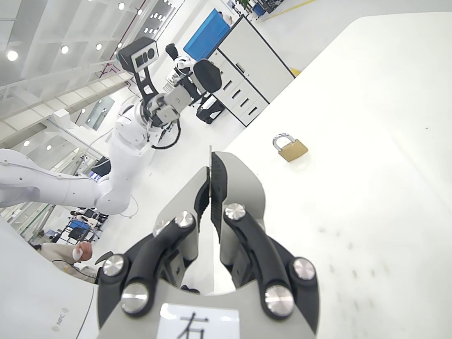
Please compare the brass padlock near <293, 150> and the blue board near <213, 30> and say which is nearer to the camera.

brass padlock

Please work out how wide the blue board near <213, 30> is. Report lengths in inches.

8.5

